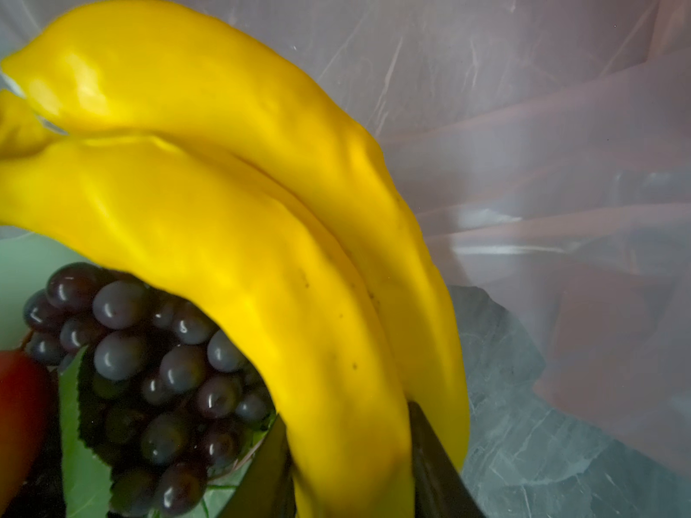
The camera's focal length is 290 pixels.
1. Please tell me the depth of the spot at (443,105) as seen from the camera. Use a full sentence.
From where the picture was taken, the spot at (443,105) is about 174 millimetres away.
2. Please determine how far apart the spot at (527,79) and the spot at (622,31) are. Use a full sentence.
In the real scene, the spot at (527,79) and the spot at (622,31) are separated by 62 millimetres, point to point.
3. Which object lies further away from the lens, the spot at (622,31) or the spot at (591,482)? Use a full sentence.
From the camera's viewpoint, the farther of the spot at (622,31) and the spot at (591,482) is the spot at (591,482).
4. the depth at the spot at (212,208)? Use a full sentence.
The spot at (212,208) appears at a camera distance of 63 millimetres.
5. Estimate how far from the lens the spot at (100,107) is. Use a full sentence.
In camera coordinates, the spot at (100,107) has a depth of 66 millimetres.
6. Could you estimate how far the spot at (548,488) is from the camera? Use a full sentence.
From the lens, the spot at (548,488) is about 212 millimetres away.
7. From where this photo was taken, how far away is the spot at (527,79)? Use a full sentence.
The picture puts the spot at (527,79) at a depth of 170 millimetres.
